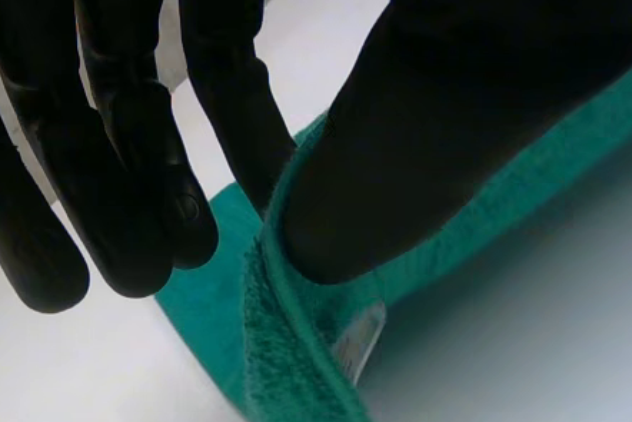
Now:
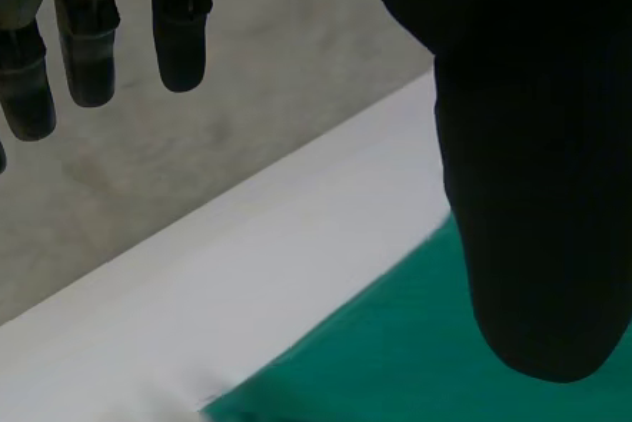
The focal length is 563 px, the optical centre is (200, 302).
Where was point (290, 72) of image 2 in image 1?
out of view
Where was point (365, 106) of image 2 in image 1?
out of view
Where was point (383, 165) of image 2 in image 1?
out of view
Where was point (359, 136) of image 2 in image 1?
out of view
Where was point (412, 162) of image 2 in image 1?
out of view
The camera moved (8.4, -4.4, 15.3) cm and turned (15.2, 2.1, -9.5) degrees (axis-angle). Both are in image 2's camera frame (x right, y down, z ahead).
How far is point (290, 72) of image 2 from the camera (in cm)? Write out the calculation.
In image 1: out of view, so can't triangulate
Depth by eye ≈ 74.1 cm
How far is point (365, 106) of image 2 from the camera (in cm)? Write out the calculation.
In image 1: out of view, so can't triangulate
Depth by eye ≈ 79.9 cm
